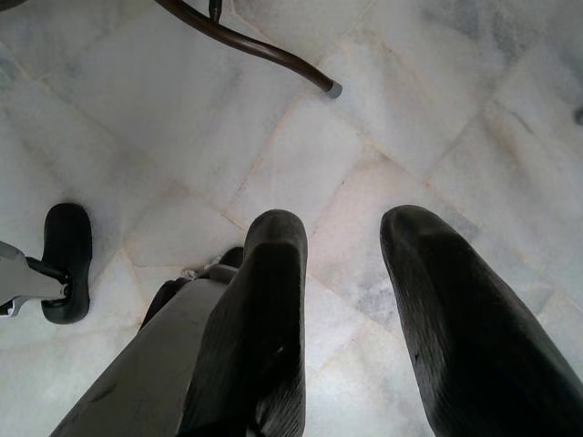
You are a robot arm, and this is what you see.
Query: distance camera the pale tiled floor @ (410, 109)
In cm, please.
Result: The camera is 64.6 cm from the pale tiled floor @ (410, 109).
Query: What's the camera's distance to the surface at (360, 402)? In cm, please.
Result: That's 64.0 cm.
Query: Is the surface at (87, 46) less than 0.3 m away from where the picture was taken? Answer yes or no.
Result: no
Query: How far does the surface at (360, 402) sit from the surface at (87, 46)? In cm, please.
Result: Just about 76.3 cm.
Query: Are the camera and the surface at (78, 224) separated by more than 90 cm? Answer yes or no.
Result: no
